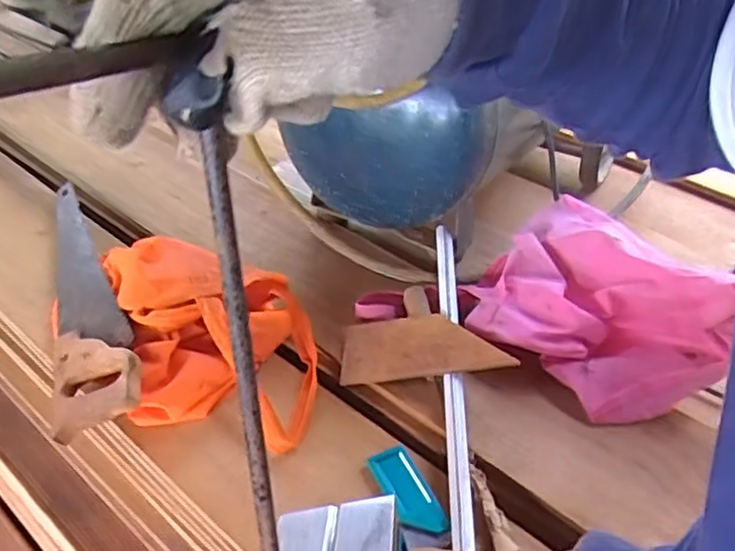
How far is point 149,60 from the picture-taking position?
196 mm

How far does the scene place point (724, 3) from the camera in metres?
0.324

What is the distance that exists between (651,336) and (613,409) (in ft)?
0.311

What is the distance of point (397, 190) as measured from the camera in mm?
772

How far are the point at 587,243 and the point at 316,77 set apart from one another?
0.648 meters

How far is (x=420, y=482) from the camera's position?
0.648 m

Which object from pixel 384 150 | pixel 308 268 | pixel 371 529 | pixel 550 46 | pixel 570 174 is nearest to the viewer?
pixel 550 46

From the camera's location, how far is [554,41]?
0.265m

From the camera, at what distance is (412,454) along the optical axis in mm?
672

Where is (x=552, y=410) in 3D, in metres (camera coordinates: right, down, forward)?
(0.196, 0.144, 0.702)

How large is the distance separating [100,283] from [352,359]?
0.336 metres

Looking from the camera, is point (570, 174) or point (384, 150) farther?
point (570, 174)

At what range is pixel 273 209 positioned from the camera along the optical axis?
991 mm

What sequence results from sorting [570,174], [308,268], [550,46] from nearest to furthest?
[550,46], [308,268], [570,174]

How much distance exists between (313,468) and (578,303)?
34.0 centimetres

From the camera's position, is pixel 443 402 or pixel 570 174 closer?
pixel 443 402

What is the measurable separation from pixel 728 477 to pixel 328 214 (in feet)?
2.445

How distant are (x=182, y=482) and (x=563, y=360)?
16.57 inches

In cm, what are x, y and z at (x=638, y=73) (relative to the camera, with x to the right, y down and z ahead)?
(13.0, -9.7, 31.5)

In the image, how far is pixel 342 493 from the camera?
654 millimetres

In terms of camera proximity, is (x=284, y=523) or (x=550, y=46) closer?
(x=550, y=46)

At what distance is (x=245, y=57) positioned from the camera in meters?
0.199

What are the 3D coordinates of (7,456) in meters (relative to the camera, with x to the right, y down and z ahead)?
(-0.485, 0.244, 0.888)
